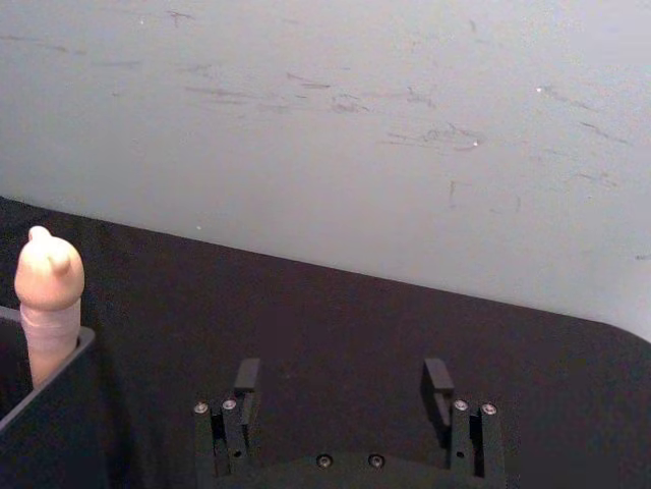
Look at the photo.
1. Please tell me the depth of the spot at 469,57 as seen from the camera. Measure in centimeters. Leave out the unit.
32.1
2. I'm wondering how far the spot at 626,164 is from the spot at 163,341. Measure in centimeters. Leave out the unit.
40.8
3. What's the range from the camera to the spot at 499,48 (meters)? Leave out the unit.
0.314
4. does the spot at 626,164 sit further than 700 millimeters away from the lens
No.
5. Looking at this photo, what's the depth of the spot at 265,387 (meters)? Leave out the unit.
0.285
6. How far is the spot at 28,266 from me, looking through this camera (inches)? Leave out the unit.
4.3
